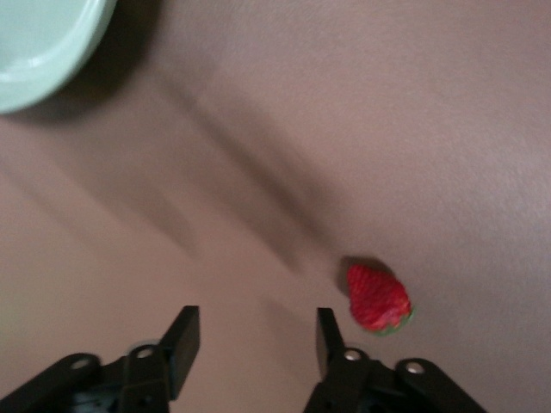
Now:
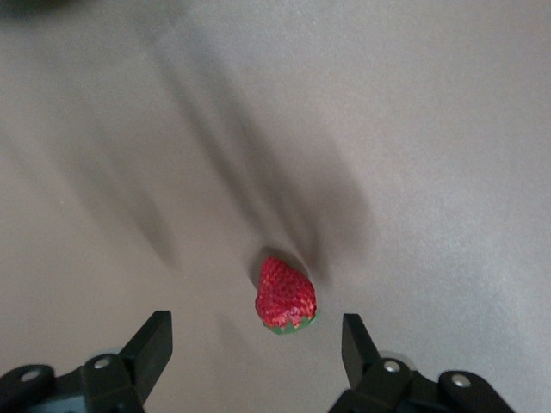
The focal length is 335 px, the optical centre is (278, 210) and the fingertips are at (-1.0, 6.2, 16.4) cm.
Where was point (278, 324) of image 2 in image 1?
[379, 327]
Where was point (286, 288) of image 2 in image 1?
[377, 292]
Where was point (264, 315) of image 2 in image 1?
[363, 321]
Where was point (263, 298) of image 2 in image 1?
[358, 306]
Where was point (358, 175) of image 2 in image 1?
[419, 167]
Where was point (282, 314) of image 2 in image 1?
[380, 318]
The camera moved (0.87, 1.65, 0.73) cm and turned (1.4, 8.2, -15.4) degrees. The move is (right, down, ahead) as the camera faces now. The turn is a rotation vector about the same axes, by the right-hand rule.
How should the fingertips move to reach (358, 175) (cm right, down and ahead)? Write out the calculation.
Match in image 1: (419, 167)
Lens distortion: small
With the camera's turn undone = (419, 167) rotated by (-1.4, -8.2, 15.4) degrees = (371, 208)
Shift in y = 208 - 175 = 33 px
Pixels from centre = 208 - 210 = -2 px
Depth = (focal length * move down - pixels from centre * move ahead) / shift = (335 * 1.65 - (-2) * 0.73) / 33 = (552.75 - (-1.46)) / 33 = 554.21 / 33 = 16.8 cm
Right of the camera = (x - centre x) * depth / focal length = (358 - 278) * 16.8 / 335 = 4.0 cm
Down from the camera = (y - centre y) * depth / focal length = (175 - 210) * 16.8 / 335 = -1.8 cm
From the fingertips = (right, down, depth) - fingertips = (4.0, -1.8, 16.8) - (-1.0, 6.2, 16.4) = (5.0, -8.0, 0.4) cm
Between the fingers? no
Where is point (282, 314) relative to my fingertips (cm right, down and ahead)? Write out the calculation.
Match in image 1: (380, 318)
Lens distortion: small
With the camera's turn undone = (380, 318) rotated by (-1.4, -8.2, 15.4) degrees = (298, 341)
Shift in y = 341 - 314 = 27 px
Pixels from centre = 341 - 210 = 131 px
Depth = (focal length * move down - pixels from centre * move ahead) / shift = (335 * 1.65 - 131 * 0.73) / 27 = (552.75 - 95.63) / 27 = 457.12 / 27 = 16.9 cm
Right of the camera = (x - centre x) * depth / focal length = (282 - 278) * 16.9 / 335 = 0.2 cm
Down from the camera = (y - centre y) * depth / focal length = (314 - 210) * 16.9 / 335 = 5.2 cm
From the fingertips = (right, down, depth) - fingertips = (0.2, 5.2, 16.9) - (-1.0, 6.2, 16.4) = (1.2, -1.0, 0.5) cm
Between the fingers? maybe
